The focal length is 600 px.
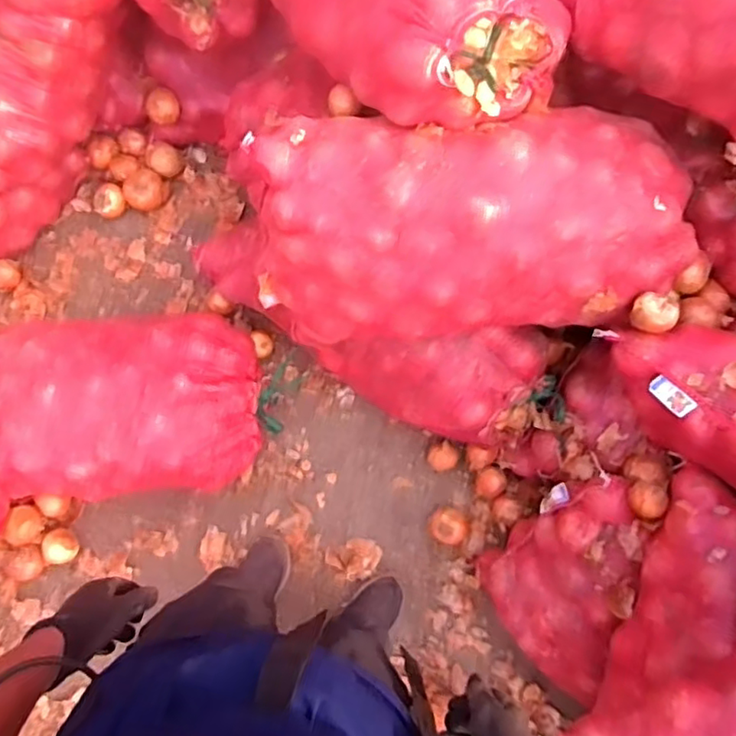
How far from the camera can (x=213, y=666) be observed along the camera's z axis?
1.537 feet

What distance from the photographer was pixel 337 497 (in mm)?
1451

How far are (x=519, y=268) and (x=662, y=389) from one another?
1.097 feet

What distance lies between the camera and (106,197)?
153.9 cm

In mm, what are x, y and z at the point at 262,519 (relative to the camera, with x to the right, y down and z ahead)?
(-250, 361, 1435)

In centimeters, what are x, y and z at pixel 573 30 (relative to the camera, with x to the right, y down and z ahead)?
(35.4, -58.0, 103.7)

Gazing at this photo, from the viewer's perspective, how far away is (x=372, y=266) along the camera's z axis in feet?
3.42

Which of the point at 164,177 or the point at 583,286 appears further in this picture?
the point at 164,177

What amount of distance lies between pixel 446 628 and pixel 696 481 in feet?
2.15

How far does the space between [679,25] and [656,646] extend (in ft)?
3.32

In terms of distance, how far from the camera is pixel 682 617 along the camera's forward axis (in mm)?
1027

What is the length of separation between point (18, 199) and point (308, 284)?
793mm

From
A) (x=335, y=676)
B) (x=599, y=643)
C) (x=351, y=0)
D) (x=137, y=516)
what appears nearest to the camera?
(x=335, y=676)

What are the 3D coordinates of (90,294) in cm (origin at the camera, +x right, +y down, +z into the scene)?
(-70.7, -18.6, 153.6)

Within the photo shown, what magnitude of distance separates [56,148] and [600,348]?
1.32 meters

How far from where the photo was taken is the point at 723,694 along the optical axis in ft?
2.69

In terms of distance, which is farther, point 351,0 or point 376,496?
point 376,496

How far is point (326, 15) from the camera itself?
1.08m

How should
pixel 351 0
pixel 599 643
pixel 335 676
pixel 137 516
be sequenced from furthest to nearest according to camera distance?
pixel 137 516 → pixel 599 643 → pixel 351 0 → pixel 335 676

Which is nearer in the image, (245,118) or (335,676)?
(335,676)

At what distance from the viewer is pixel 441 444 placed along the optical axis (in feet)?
4.76

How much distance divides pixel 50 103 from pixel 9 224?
297 millimetres

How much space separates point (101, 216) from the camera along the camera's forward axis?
156.8 cm
